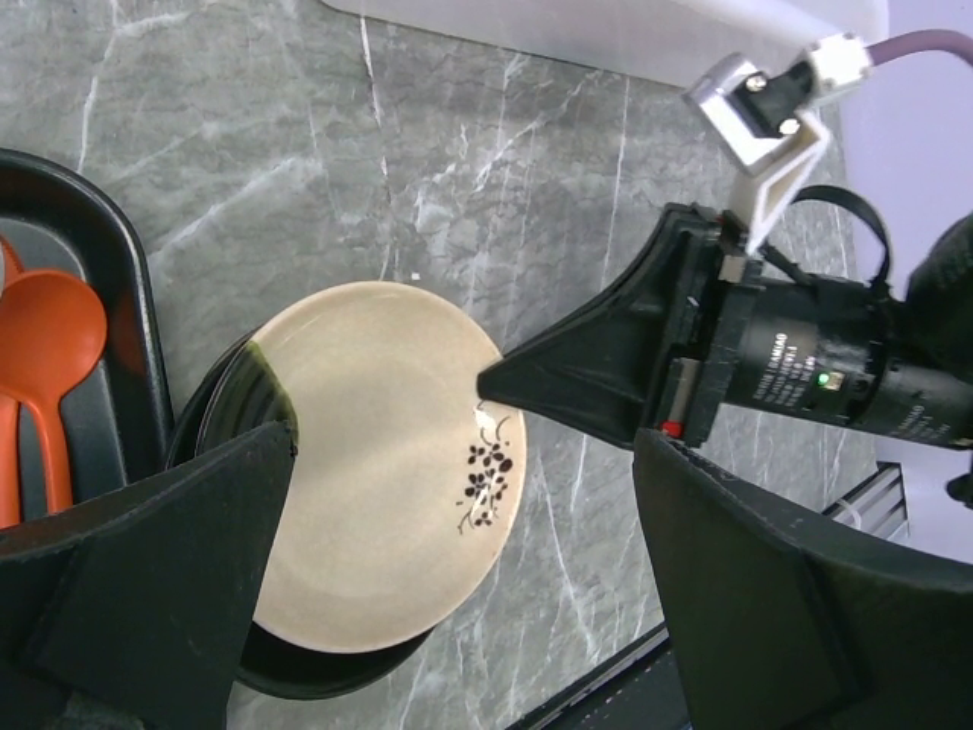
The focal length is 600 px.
The side of the gripper that the black tray near [63, 224] is on is the left.
Counting only the direction the gripper points, the black tray near [63, 224] is ahead of the jaw tips by 0.088 meters.
